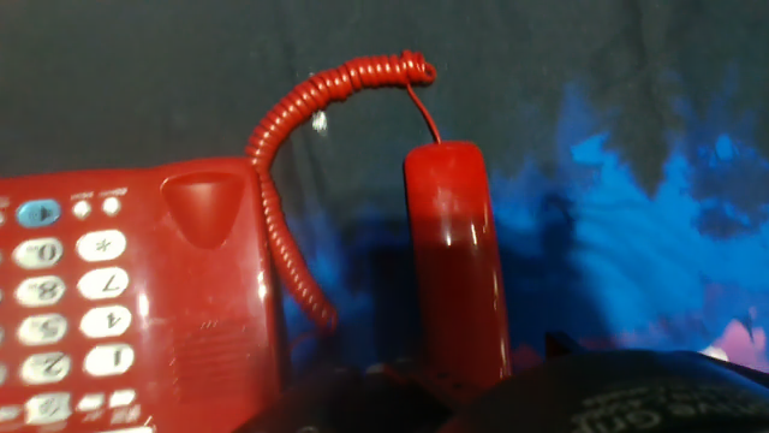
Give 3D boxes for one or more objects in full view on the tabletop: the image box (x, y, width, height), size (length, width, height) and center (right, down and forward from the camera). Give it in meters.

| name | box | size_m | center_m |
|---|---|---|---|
| red telephone handset | [246, 52, 266, 349] | [0.192, 0.124, 0.032] | [-0.001, 0.009, 0.308] |

